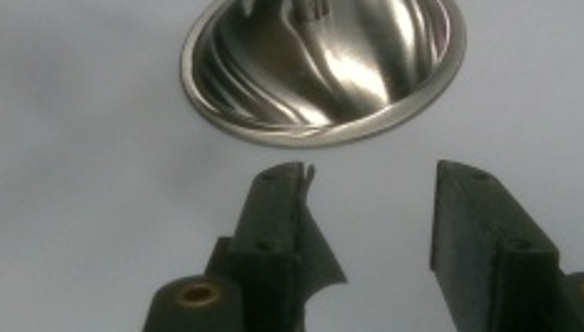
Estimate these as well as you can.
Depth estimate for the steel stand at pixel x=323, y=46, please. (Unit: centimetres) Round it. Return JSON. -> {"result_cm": 27}
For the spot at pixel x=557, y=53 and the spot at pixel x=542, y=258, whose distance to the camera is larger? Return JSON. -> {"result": "spot at pixel x=557, y=53"}
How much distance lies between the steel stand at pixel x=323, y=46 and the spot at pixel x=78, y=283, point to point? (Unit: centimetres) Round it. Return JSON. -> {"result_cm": 15}
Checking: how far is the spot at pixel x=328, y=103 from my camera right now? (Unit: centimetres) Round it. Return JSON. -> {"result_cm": 25}
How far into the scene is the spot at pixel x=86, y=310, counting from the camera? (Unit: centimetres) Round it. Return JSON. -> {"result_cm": 21}
